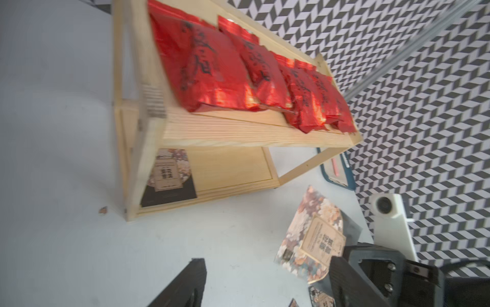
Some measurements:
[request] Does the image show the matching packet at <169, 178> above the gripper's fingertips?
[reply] Yes.
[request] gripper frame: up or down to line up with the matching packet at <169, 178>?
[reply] You'd move down.
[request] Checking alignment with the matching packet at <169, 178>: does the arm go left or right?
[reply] I'm going with left.
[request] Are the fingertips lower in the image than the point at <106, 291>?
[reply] No.
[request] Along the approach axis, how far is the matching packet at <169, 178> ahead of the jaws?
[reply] About 18.5 centimetres along the axis.
